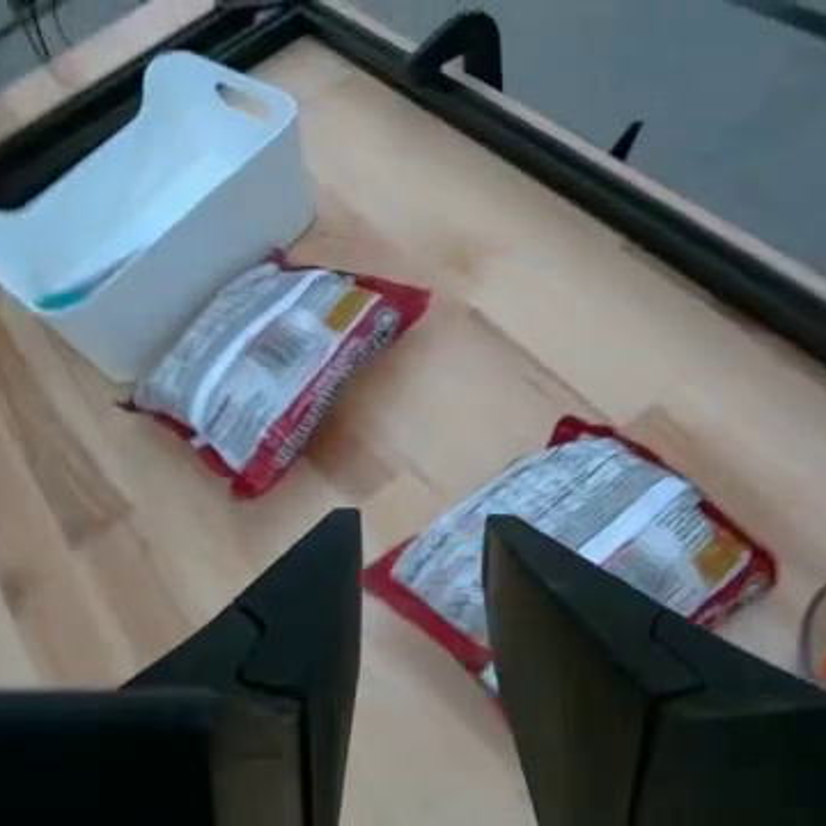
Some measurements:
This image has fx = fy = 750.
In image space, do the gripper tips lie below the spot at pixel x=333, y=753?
No
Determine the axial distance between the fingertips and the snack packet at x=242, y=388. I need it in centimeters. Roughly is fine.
~27 centimeters
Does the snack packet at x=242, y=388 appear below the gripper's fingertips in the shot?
No
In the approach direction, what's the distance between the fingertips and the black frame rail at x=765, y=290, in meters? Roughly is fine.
~0.29 meters
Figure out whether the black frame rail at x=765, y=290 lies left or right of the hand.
Right
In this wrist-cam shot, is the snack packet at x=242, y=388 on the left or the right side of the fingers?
Left
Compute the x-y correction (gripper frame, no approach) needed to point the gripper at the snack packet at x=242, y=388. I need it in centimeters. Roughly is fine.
7 centimeters left, then 7 centimeters down
